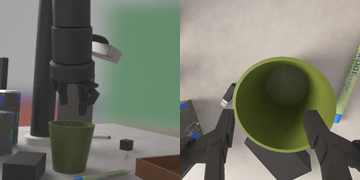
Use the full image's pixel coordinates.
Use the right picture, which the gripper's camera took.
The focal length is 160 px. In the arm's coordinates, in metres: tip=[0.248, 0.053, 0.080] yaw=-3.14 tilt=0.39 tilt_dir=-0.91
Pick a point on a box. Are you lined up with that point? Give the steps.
Box: pixel (282, 162)
Spot straight below the gripper: (282, 82)
Gap right in the image ≈ 0.008 m
Gap up in the image ≈ -0.101 m
Image right, in the arm's axes = (cos(yaw), sin(yaw)) = (cos(-3.14), sin(-3.14)) = (-1.000, -0.002)
Image up, in the arm's axes = (-sin(yaw), cos(yaw)) = (0.002, -1.000)
Move = gap right · image right + gap up · image up = 0.008 · (-1.000, -0.002) + (-0.101) · (0.002, -1.000) = (-0.008, 0.101) m
Goal = tip + move = (0.248, 0.053) + (-0.008, 0.101) = (0.240, 0.154) m
Length of the move = √((-0.008)² + 0.101²) = 0.101 m
Lined up (within 0.02 m)? 0.101 ≥ 0.02, so no
